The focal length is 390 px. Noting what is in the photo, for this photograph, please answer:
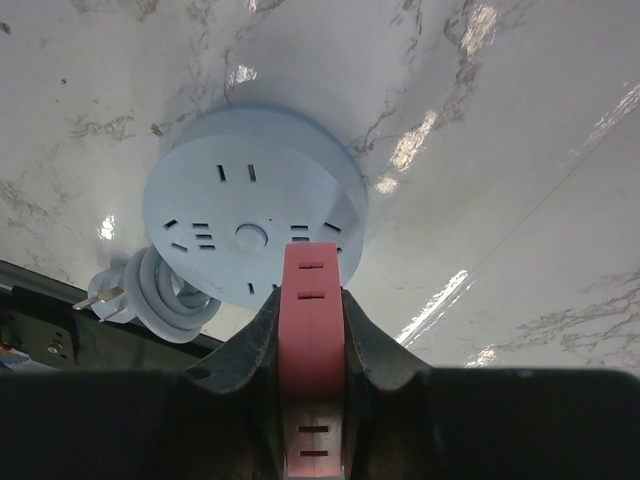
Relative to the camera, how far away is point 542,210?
175mm

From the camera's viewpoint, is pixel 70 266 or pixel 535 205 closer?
pixel 535 205

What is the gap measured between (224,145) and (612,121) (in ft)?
0.478

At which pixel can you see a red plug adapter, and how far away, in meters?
(313, 340), 0.094 meters

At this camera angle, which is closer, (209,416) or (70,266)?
(209,416)

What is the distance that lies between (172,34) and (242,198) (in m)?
0.070

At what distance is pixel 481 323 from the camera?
23.3cm

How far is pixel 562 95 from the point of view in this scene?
142 mm

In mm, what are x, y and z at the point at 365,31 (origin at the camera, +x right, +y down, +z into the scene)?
(17, -75, 140)

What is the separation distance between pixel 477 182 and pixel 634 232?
0.246ft

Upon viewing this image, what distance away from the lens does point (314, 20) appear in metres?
0.140

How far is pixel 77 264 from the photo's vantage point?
270 millimetres

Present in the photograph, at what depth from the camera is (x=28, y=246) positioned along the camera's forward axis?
26.6 centimetres

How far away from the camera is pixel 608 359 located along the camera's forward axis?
23.4cm

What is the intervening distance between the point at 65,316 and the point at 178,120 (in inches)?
9.03

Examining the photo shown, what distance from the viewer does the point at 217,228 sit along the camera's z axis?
17.5cm

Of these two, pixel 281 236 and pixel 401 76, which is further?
pixel 281 236

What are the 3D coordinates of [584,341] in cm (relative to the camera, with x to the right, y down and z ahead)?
(15.6, 5.9, 22.7)
